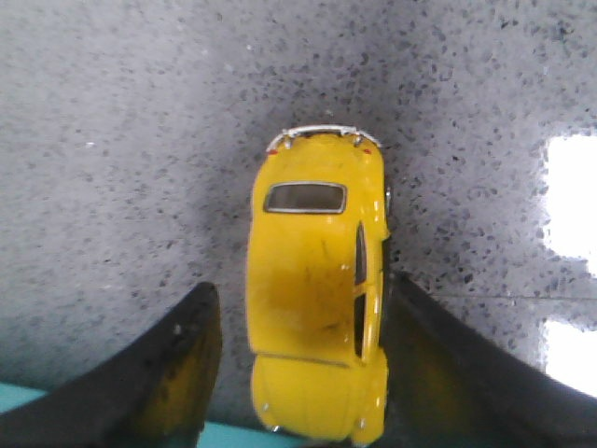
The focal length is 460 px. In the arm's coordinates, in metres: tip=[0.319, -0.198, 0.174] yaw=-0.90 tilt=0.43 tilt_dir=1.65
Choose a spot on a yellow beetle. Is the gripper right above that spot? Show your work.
Yellow beetle: at (317, 298)
Going straight down, the gripper lands at: (305, 328)
Gap right in the picture ≈ 0.003 m
Gap up in the picture ≈ 0.008 m
Picture right, in the arm's axes = (cos(yaw), sin(yaw)) = (cos(-0.90), sin(-0.90)) = (0.622, -0.783)
Picture up, in the arm's axes = (-sin(yaw), cos(yaw)) = (0.783, 0.622)
Move = gap right * picture right + gap up * picture up = 0.003 * (0.622, -0.783) + 0.008 * (0.783, 0.622) = (0.008, 0.003) m
Goal = tip + move = (0.319, -0.198) + (0.008, 0.003) = (0.327, -0.195) m
Length of the move = sqrt(0.008^2 + 0.003^2) = 0.009 m
Lined up (within 0.02 m)? 0.009 < 0.02, so yes
